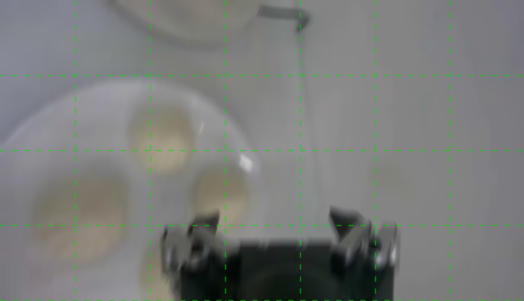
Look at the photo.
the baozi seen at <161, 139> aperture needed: 7.5 cm
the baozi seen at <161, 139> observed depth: 34.0 cm
